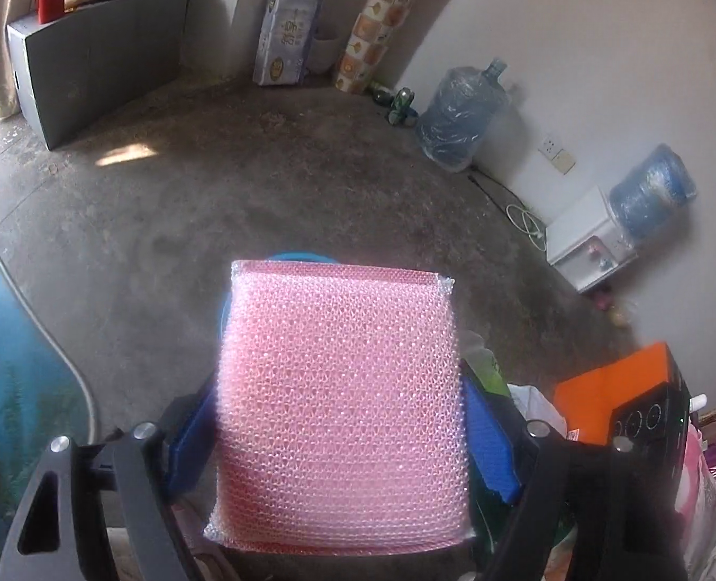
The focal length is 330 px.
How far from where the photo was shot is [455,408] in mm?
94

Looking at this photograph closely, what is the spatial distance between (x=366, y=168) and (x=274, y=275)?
1.002 metres

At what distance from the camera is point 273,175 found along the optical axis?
0.860m

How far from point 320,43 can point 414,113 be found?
50.3 cm

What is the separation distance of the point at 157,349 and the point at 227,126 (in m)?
0.726

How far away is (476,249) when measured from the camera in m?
1.053

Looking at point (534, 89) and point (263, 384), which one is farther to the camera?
point (534, 89)

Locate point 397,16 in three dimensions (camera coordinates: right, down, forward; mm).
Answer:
(167, -1061, 923)

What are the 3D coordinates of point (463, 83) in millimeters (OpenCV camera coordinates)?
(384, -732, 945)

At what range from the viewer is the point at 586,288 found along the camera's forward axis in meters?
1.193

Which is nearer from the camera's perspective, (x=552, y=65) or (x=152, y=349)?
(x=152, y=349)

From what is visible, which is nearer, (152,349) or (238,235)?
(152,349)

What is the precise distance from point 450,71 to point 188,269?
3.648 ft

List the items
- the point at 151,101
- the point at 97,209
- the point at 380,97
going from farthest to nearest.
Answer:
1. the point at 380,97
2. the point at 151,101
3. the point at 97,209

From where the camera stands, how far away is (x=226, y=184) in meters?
0.786

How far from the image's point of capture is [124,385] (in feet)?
1.638

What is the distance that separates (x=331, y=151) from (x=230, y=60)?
57.4 cm

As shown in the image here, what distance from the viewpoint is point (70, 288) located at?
512 millimetres

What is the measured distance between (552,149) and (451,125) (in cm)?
48.3

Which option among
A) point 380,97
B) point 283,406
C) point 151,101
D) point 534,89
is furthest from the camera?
point 380,97

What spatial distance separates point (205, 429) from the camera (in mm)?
82

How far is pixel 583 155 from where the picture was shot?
104.6 centimetres

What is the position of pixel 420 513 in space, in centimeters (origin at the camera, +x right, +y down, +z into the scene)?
(1.9, 6.4, 7.7)
